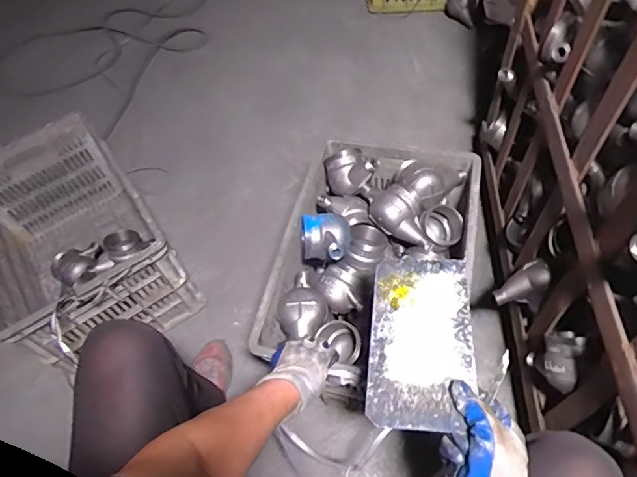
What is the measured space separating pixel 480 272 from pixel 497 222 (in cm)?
13.4

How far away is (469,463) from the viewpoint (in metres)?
0.443

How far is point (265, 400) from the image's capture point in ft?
1.774

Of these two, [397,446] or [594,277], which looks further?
[397,446]

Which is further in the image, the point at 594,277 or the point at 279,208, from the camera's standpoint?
the point at 279,208

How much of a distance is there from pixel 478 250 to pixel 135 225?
85.4cm

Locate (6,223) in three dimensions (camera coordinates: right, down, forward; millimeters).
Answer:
(-696, -34, 1080)

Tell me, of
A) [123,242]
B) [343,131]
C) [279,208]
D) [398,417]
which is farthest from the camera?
[343,131]

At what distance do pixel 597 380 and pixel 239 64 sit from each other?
4.342 feet

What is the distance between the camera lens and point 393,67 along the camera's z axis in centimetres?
146.5

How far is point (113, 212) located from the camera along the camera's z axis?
1.219m

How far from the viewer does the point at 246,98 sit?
1.434 meters

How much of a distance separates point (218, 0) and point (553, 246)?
4.819 ft

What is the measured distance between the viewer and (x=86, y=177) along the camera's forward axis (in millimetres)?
1176

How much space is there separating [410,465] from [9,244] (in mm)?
963

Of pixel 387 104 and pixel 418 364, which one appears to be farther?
pixel 387 104

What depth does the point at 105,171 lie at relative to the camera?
3.941 feet

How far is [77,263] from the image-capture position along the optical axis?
1.049m

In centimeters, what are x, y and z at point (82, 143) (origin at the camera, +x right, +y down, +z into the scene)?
(-54.3, -21.9, 111.0)

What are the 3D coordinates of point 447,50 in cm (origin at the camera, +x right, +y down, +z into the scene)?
(40.7, -59.1, 146.9)

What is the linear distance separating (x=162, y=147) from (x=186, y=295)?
545mm

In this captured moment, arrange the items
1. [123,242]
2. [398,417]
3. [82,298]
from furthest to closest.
1. [123,242]
2. [82,298]
3. [398,417]

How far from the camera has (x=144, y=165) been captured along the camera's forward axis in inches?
51.97
